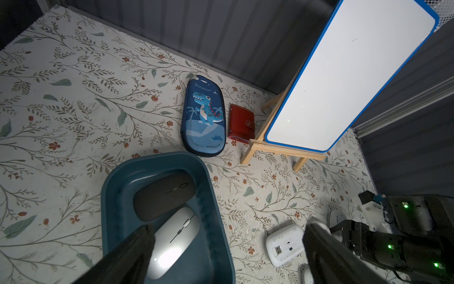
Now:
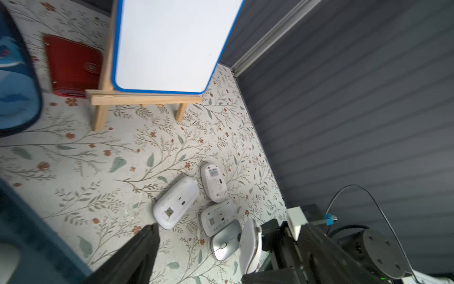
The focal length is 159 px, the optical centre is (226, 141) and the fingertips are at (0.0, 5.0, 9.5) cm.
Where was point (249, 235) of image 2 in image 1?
out of view
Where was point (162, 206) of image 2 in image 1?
[273, 241]
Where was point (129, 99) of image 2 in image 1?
[271, 148]
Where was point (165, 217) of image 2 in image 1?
[275, 253]
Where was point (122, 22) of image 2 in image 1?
[286, 101]
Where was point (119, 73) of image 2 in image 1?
[271, 131]
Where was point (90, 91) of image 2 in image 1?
[252, 140]
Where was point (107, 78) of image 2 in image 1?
[262, 133]
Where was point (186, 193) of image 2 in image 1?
[294, 241]
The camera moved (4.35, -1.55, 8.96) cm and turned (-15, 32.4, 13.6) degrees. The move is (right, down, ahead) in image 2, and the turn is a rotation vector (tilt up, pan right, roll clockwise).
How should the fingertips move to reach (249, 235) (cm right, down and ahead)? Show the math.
Same point in image 1: out of view, so can't triangulate
Estimated depth ≈ 24.1 cm
Right of the camera ≈ 3.5 cm
Down from the camera ≈ 13.3 cm
From the fingertips = (right, down, depth) − fingertips = (3.5, 13.3, 24.1) − (0.0, 5.0, 9.5) = (3.5, 8.3, 14.6) cm
Would the fingertips close on that exact spot? no
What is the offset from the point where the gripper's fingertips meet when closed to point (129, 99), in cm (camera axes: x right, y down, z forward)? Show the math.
Same point in image 1: (271, 148)
Lens distortion: small
Without the rotation = (271, 148) rotated by (15, -32.4, -13.6) degrees = (174, 105)
Shift in x = 174 − 129 = 45 px
Pixels from centre = 174 − 226 = -52 px
Depth = (focal length × move right − pixels from centre × move ahead) / shift = (159 × 4.35 − (-52) × 8.96) / 45 = (691.65 − (-465.92)) / 45 = 1157.57 / 45 = 25.7 cm
Right of the camera ≈ -15.7 cm
Down from the camera ≈ -6.5 cm
From the fingertips = (right, down, depth) − fingertips = (-15.7, -6.5, 25.7) − (0.0, 5.0, 9.5) = (-15.7, -11.5, 16.2) cm
Would the fingertips close on that exact spot? no
